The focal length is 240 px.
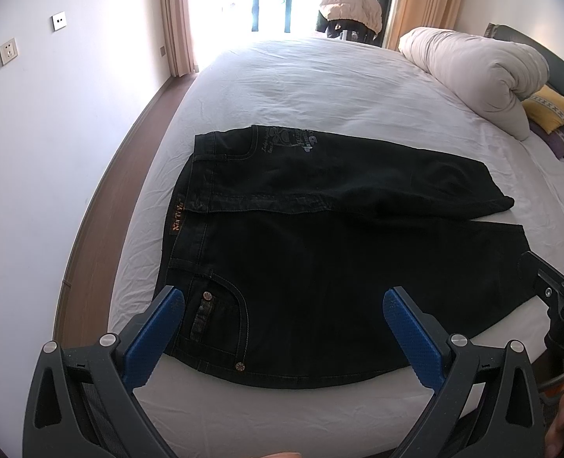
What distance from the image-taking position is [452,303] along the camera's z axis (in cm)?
29.0

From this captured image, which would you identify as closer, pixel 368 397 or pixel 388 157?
pixel 368 397

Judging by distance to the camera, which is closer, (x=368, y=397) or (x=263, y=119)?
(x=368, y=397)

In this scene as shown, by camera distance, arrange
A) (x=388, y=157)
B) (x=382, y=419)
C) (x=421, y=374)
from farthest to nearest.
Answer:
(x=388, y=157)
(x=382, y=419)
(x=421, y=374)

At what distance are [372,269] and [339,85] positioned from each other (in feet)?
1.931

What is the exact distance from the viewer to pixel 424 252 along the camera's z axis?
0.337 metres

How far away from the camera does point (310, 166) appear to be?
410 mm

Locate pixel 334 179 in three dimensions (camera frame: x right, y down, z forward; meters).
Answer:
(0.089, -0.085, 0.399)

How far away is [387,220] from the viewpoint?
35.8 centimetres

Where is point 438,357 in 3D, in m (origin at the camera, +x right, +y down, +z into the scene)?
(0.058, 0.048, 0.066)

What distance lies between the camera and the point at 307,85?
609 mm

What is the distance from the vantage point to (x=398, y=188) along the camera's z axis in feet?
1.275

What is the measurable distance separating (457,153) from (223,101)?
635 mm

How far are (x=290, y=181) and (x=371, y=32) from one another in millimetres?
2030

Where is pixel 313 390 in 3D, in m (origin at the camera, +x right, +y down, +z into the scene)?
(0.037, 0.195, 0.243)

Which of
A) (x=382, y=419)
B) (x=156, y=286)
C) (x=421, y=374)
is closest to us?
(x=421, y=374)

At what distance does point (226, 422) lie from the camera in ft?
0.712

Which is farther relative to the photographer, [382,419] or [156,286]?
[156,286]

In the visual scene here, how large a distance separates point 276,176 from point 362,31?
2.005 m

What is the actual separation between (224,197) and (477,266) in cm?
45.5

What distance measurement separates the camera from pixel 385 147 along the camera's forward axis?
1.490ft

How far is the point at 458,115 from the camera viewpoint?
26.22 inches

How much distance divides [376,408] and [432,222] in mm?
310
